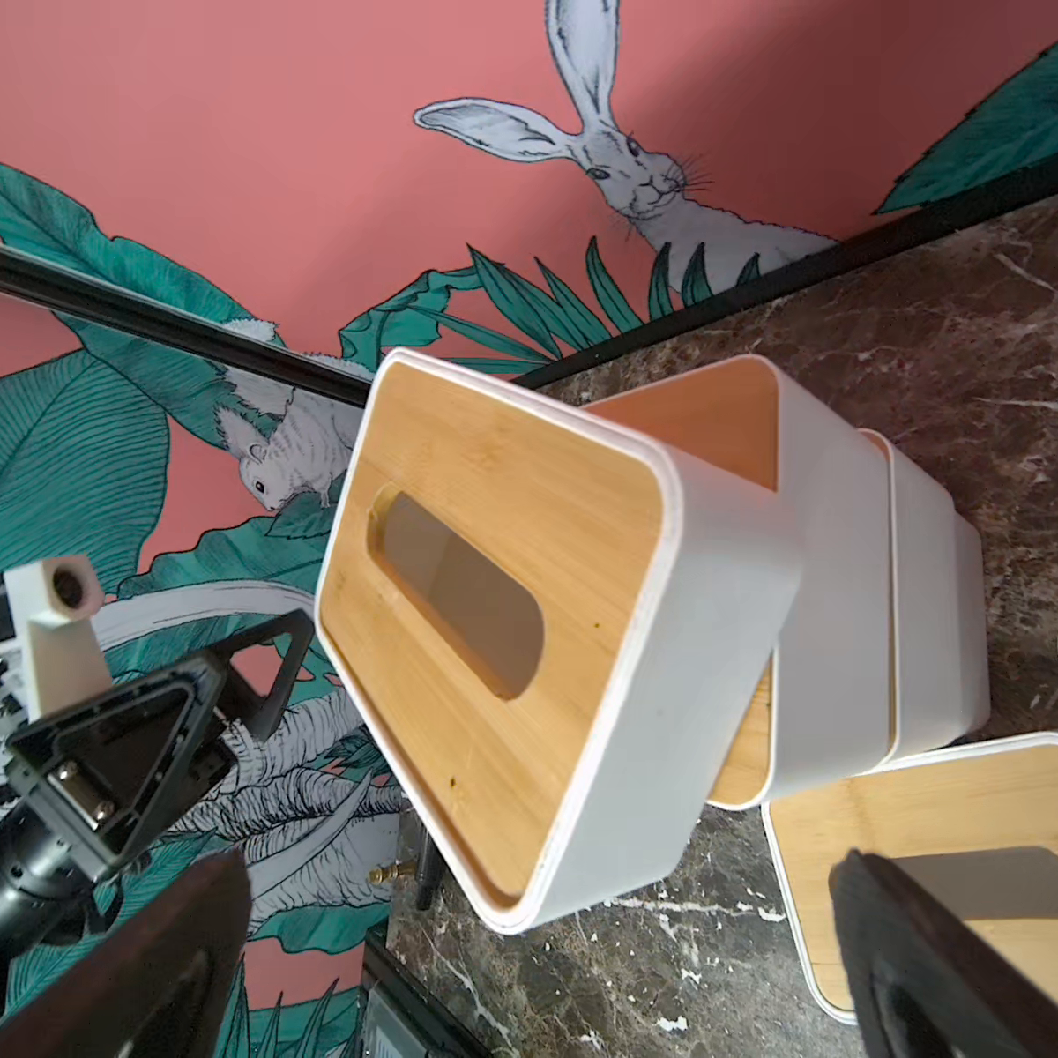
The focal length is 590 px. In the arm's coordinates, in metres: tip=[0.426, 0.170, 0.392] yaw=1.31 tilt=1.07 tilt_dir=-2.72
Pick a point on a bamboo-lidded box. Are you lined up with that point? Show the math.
Bamboo-lidded box: pixel (556, 578)
Spot straight below the gripper: (1017, 784)
Error right in the image ~ -0.029 m
Error up in the image ~ 0.057 m
Image right, in the arm's axes = (cos(yaw), sin(yaw)) = (cos(1.31), sin(1.31)) = (0.258, 0.966)
Image up, in the arm's axes = (-sin(yaw), cos(yaw)) = (-0.966, 0.258)
Move = error right * image right + error up * image up = -0.029 * (0.258, 0.966) + 0.057 * (-0.966, 0.258) = (-0.063, -0.013) m
Target = tip + move = (0.426, 0.170) + (-0.063, -0.013) = (0.363, 0.157) m
Distance to move = sqrt((-0.063)**2 + (-0.013)**2) = 0.064 m
Lined up (within 0.02 m)? 0.064 >= 0.02, so no
